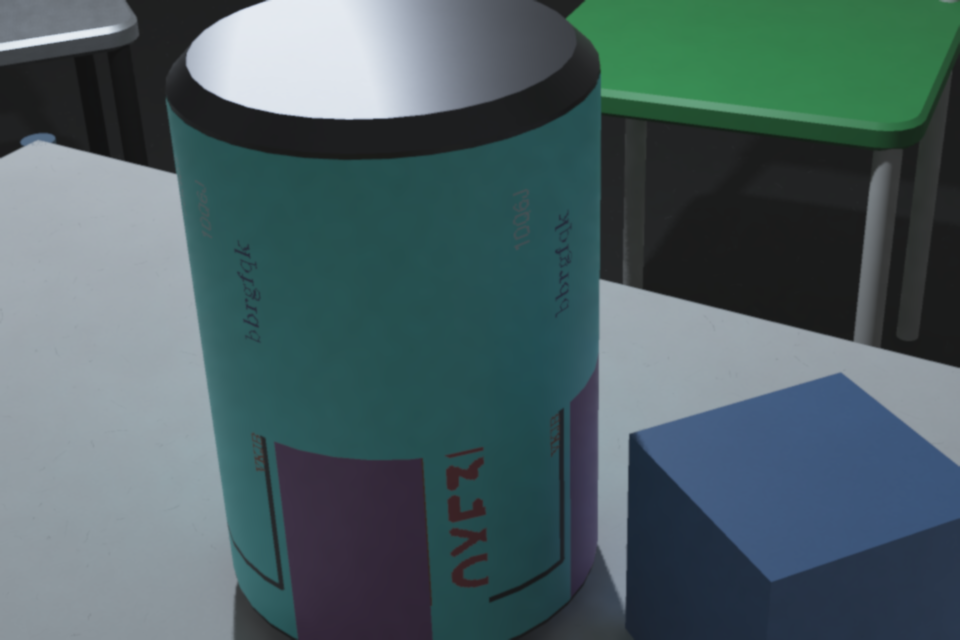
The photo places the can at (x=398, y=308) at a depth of 24.4 centimeters.
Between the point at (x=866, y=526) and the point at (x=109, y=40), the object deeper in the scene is the point at (x=109, y=40).
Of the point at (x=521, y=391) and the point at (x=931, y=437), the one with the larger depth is the point at (x=931, y=437).
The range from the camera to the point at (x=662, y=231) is 231.8 centimeters.
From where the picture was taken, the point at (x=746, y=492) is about 25.6 centimeters away.
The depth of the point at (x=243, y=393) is 26.5 centimeters.
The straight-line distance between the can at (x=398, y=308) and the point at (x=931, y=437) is 15.6 centimeters.
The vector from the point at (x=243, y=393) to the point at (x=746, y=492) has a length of 8.7 centimeters.
